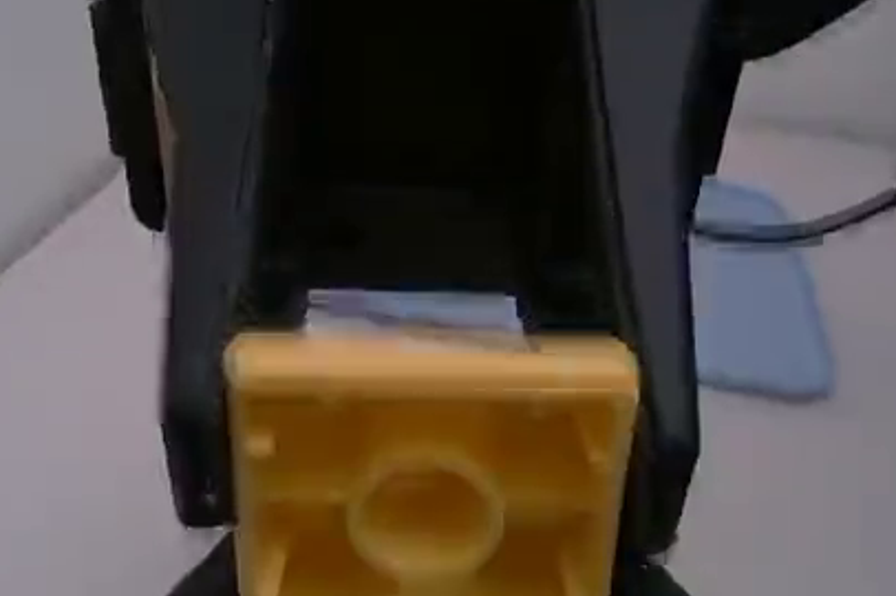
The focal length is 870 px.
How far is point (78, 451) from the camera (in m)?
0.446
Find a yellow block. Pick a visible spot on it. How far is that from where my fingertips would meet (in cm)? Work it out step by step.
Where the fingertips would meet: at (422, 568), depth ≈ 9.5 cm
Yellow block: at (429, 592), depth ≈ 7.0 cm
Ahead = object depth − fingertip depth = 7.0 − 9.5 = -2.5 cm
Right of the fingertips ≈ 0.0 cm
Down from the fingertips ≈ -0.7 cm
Distance = √(ahead² + right² + down²) = √((-2.5)² + 0.0² + (-0.7)²) = 2.6 cm
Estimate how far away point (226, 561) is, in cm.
8.0
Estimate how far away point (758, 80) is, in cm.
88.1
